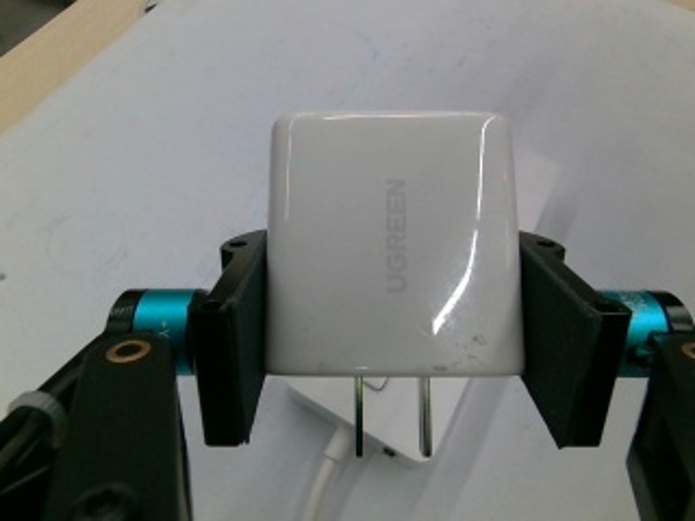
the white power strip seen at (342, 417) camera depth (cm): 23.5
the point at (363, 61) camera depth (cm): 39.4
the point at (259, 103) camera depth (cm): 37.0
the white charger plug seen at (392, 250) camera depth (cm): 9.2
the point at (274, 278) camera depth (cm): 9.2
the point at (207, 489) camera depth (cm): 24.3
